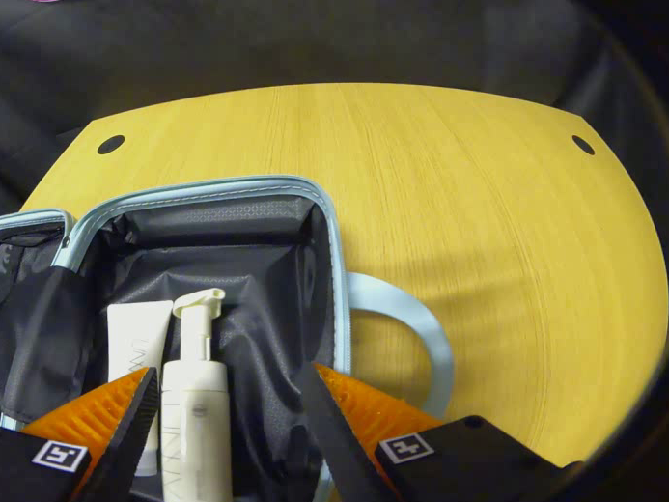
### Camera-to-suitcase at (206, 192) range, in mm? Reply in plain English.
It's about 227 millimetres away.

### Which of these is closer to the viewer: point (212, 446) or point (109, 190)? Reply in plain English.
Going with point (212, 446).

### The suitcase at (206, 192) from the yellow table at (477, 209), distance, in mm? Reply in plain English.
Straight line: 280 millimetres.

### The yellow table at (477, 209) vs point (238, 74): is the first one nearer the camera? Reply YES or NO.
YES

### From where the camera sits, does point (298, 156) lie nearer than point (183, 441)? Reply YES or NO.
NO

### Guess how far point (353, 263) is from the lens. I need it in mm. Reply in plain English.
Around 279 millimetres.

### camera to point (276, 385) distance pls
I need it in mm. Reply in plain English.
About 194 millimetres.

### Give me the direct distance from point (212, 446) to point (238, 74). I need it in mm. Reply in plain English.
Around 643 millimetres.

